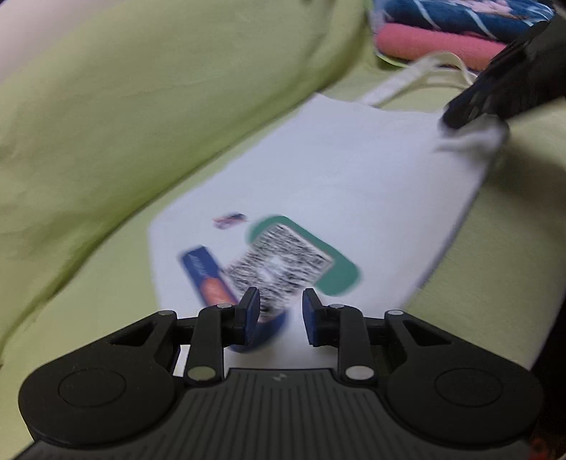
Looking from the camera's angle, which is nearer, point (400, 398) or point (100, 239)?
point (400, 398)

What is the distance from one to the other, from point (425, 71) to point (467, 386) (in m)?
0.473

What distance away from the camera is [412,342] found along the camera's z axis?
2.79 inches

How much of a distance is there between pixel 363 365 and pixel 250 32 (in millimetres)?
595

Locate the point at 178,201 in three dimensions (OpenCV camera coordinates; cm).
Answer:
(-17.0, -4.8, 41.5)

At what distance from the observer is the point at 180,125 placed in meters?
0.460

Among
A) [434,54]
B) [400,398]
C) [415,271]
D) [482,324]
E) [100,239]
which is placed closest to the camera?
[400,398]

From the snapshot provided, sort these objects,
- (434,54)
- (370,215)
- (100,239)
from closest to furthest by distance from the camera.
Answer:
(370,215)
(434,54)
(100,239)

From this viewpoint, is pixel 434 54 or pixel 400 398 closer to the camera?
pixel 400 398

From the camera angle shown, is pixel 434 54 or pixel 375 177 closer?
pixel 375 177

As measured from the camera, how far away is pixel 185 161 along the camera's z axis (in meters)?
0.491

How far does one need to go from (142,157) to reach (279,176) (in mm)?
294

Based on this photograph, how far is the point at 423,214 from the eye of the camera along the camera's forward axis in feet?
0.636

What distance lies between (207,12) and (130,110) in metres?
0.252

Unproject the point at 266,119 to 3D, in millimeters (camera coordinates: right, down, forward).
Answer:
(-35, -234, 539)

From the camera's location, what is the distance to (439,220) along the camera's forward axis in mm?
183

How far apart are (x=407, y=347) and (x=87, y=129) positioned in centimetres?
54.6

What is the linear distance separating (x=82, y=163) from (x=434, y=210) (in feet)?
1.775

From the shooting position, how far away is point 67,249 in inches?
16.41

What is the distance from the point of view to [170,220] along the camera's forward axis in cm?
37.3

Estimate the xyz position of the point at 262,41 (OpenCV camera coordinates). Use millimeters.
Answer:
(-44, -396, 465)

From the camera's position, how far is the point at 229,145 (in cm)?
51.7

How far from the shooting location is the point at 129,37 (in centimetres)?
34.9
